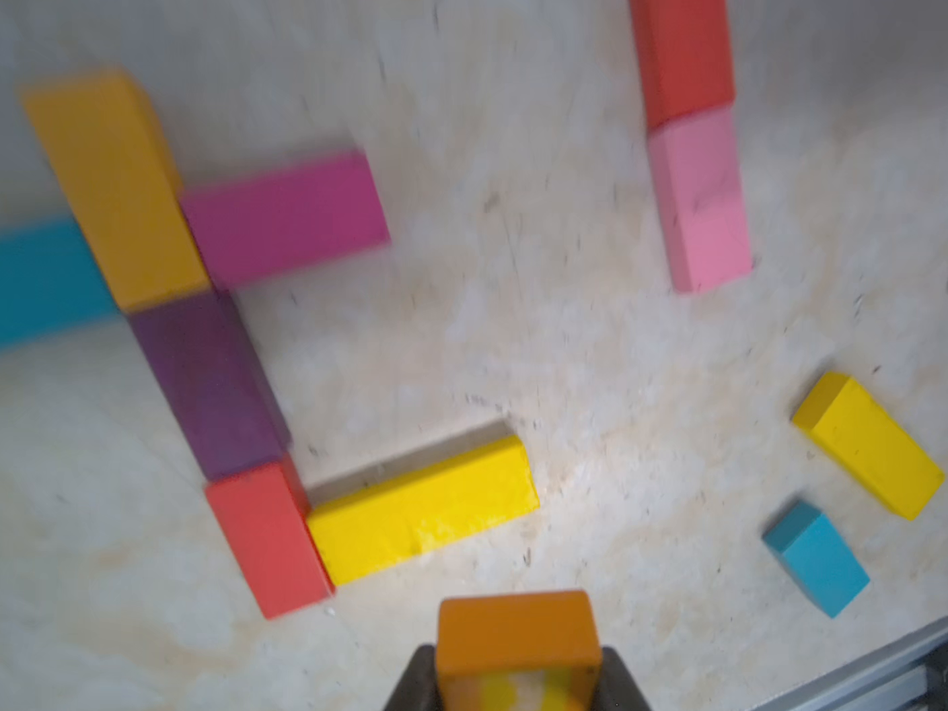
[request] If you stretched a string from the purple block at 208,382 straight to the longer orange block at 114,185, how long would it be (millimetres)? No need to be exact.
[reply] 60mm
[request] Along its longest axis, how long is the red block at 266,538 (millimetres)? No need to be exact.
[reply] 57mm
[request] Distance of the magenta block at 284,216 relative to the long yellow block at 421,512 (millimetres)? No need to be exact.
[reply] 111mm
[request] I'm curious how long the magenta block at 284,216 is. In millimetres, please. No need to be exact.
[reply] 59mm
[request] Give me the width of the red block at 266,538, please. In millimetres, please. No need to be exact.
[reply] 28mm
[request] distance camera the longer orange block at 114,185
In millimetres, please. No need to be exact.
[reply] 136mm
